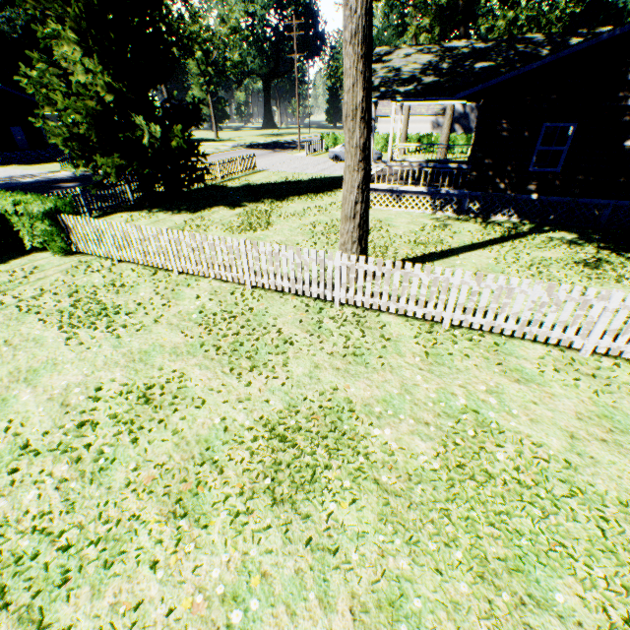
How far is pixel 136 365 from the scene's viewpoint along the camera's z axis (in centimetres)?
600

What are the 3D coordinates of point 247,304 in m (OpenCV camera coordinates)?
(-1.67, -0.26, 7.79)

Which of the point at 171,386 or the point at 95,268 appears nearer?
the point at 171,386

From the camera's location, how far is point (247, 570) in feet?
10.8

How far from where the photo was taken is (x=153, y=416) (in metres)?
4.98

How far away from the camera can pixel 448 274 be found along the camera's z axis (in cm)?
622

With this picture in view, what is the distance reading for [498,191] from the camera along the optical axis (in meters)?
13.1

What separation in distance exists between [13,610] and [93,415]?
2.45 m

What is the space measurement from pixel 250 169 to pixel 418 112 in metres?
32.5

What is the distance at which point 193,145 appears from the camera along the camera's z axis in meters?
15.4

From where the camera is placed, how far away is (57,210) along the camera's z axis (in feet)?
33.2

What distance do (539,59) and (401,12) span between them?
87.4 metres

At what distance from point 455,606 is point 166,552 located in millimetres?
2989

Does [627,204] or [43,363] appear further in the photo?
[627,204]

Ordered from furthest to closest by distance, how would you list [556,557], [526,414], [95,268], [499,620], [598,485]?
1. [95,268]
2. [526,414]
3. [598,485]
4. [556,557]
5. [499,620]

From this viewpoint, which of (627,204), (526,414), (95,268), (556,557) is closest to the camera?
(556,557)

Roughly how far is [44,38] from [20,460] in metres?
63.1

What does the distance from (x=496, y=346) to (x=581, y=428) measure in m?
1.97

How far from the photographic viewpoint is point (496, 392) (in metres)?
5.29

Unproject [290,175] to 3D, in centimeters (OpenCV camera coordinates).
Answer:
(-184, -1063, 2403)

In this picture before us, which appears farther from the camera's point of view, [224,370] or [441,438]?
[224,370]

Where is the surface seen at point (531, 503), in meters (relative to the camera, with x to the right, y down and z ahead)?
(2.57, 2.25, 3.75)

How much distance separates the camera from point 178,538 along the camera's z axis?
348 cm
